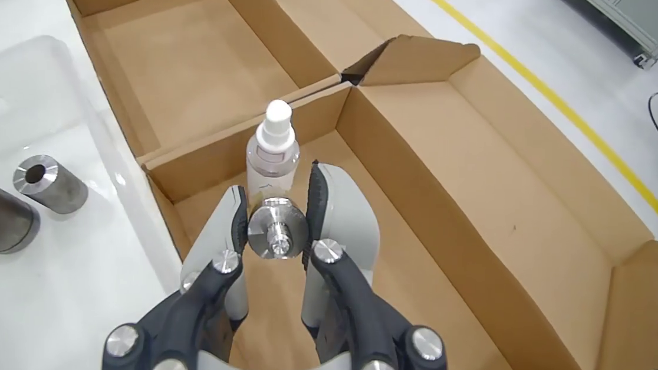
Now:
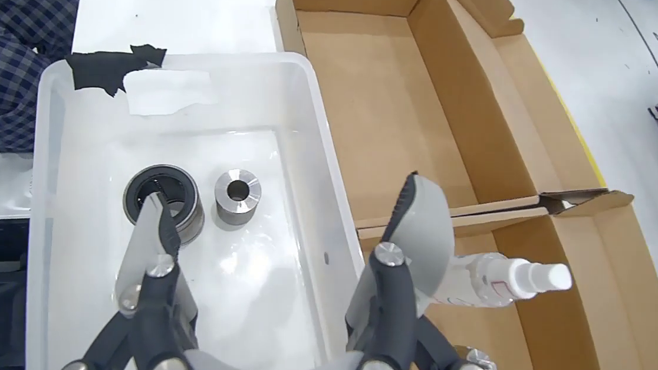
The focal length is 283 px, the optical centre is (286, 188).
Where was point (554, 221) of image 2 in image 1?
[363, 90]
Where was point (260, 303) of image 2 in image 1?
[110, 271]
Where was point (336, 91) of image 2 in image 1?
[151, 65]
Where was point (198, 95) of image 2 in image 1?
out of view
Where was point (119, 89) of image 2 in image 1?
out of view
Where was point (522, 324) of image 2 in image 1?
[391, 199]
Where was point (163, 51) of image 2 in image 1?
out of view
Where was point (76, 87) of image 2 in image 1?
out of view
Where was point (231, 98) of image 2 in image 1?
[20, 101]
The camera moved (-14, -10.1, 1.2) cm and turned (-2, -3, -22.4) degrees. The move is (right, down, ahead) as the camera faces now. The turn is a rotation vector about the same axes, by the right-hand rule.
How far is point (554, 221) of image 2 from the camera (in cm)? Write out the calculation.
In image 1: (363, 90)
Lens distortion: too large to triangulate
Depth ≈ 26.1 cm
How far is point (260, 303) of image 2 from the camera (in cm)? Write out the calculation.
In image 1: (110, 271)
Lens distortion: small
With the camera's turn undone = (110, 271) rotated by (2, 3, 22.4) degrees = (115, 191)
Parallax in x = 115 − 260 = -145 px
Pixels from centre = 115 − 286 = -171 px
Depth = (focal length × move right − pixels from centre × move ahead) ÷ parallax = (283 × (-14) − (-171) × 1.2) ÷ (-145) = (-3962 − (-205.2)) ÷ (-145) = -3756.8 ÷ (-145) = 25.9 cm
